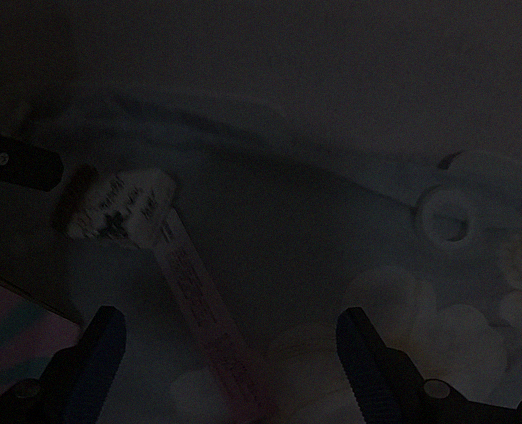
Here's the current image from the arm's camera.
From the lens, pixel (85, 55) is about 200 millimetres away.
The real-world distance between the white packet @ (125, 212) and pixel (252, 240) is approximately 70 millimetres.
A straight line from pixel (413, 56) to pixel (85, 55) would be 187 millimetres long.
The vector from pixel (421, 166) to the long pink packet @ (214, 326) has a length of 138 millimetres.
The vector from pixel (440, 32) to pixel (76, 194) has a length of 217 millimetres.
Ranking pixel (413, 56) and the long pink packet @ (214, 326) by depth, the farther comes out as the long pink packet @ (214, 326).
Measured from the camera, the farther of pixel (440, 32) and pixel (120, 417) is pixel (120, 417).
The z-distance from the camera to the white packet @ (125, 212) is 194 millimetres.
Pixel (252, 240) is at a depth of 197 millimetres.
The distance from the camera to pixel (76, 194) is 213 millimetres.
